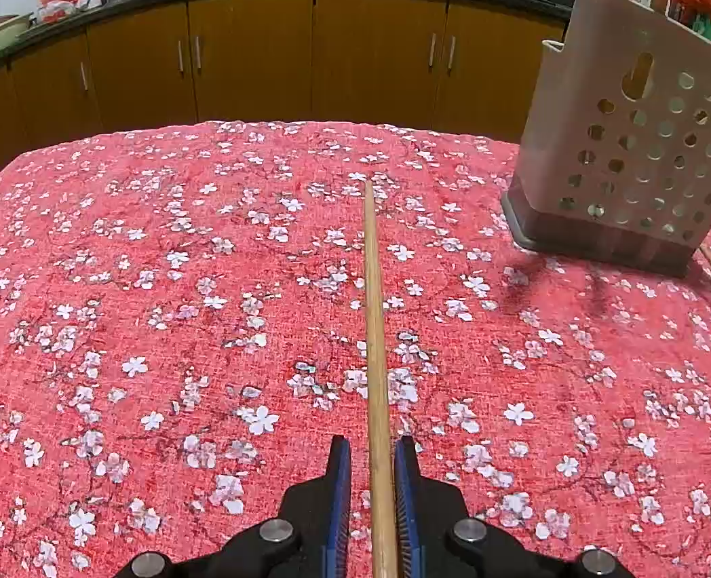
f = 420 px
Q1. For this image, determine the depth of the spot at column 568, row 100. (Unit: centimeters)
A1. 15.7 cm.

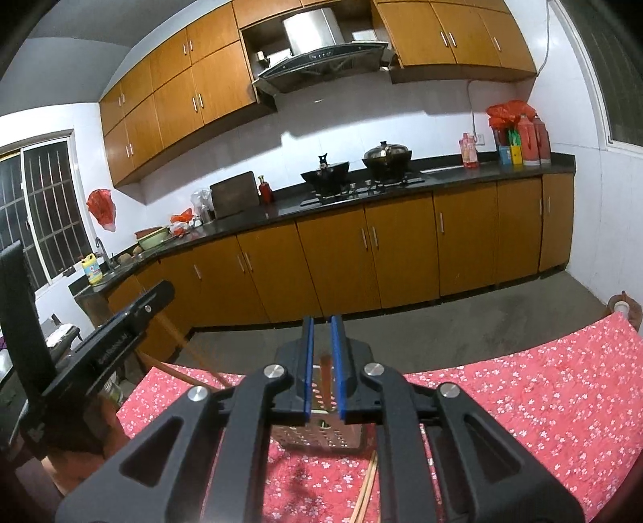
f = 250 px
Q2. For this image, determine the depth of the spot at column 472, row 244. (Unit: centimeters)
A2. 123.8 cm.

